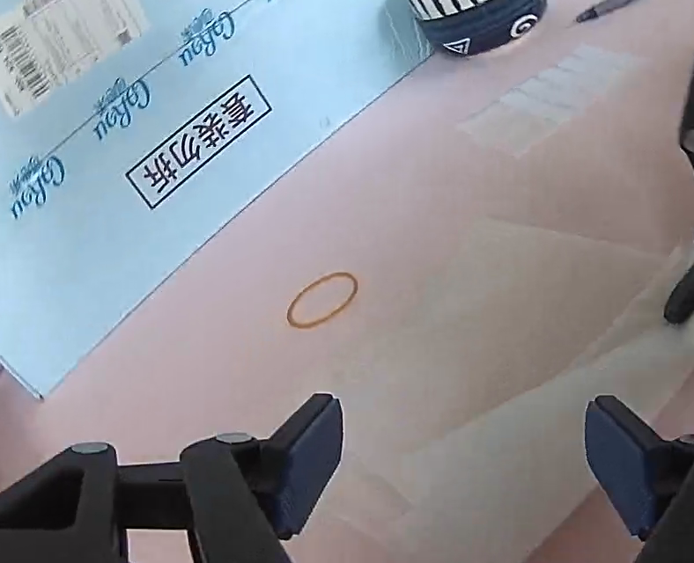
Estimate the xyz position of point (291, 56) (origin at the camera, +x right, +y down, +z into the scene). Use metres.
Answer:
(-0.051, -0.189, 0.538)

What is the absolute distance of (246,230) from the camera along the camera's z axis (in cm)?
51.3

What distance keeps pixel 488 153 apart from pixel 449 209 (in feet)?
0.177

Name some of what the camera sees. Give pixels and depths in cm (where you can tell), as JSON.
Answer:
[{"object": "paper sheet", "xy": [556, 94], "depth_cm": 41.3}, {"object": "pink table", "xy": [371, 208], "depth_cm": 42.6}, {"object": "long light-blue carton", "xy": [177, 76], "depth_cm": 49.6}, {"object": "white translucent shopping bag", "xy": [547, 384], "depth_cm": 24.3}, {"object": "rubber band", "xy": [322, 301]}]

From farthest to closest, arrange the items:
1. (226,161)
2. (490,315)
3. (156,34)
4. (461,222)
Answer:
(226,161)
(156,34)
(461,222)
(490,315)

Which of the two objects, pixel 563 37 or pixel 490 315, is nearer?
pixel 490 315

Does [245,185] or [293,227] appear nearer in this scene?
[293,227]

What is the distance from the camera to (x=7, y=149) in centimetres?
44.2

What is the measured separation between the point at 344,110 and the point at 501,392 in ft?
1.254

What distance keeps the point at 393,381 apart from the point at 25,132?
342 millimetres

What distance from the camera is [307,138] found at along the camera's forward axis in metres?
0.564

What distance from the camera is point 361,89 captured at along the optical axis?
57.7 centimetres

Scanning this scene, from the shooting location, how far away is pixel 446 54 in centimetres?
57.9

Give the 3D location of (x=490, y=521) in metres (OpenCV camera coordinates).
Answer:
(0.047, 0.082, 0.211)

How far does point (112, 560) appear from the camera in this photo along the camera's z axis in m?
0.069

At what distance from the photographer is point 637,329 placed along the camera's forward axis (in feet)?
0.774

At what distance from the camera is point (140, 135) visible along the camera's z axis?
49.4cm

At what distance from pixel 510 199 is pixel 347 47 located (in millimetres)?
280
